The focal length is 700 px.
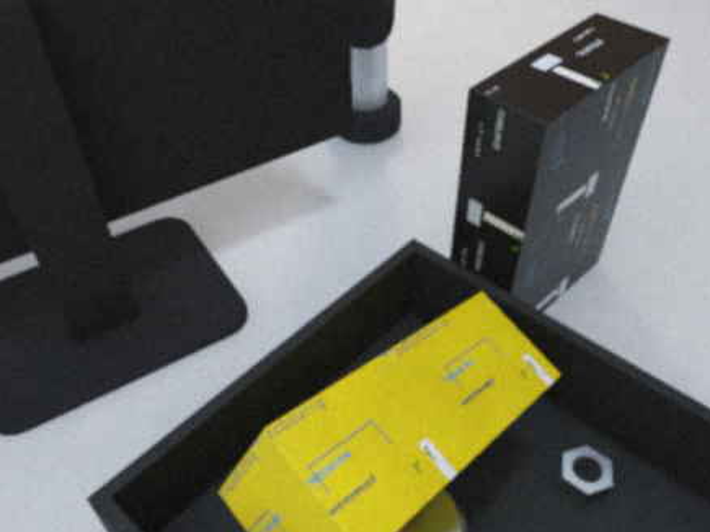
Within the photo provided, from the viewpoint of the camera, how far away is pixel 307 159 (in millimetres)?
760

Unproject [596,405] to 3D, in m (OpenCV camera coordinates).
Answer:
(0.172, 0.100, 0.495)

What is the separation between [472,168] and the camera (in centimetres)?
48.0

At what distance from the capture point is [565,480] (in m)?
0.464

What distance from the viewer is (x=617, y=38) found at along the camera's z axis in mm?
487

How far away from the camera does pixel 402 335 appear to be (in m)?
0.577

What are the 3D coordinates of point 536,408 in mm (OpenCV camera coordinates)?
(137, 108, 523)

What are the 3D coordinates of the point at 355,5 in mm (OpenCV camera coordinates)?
(0, -248, 671)

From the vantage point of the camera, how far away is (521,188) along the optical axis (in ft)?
1.495

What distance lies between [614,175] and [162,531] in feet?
1.387

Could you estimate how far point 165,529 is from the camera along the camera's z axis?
46.0 centimetres

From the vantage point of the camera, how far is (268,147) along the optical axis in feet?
1.934

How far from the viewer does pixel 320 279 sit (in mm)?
629
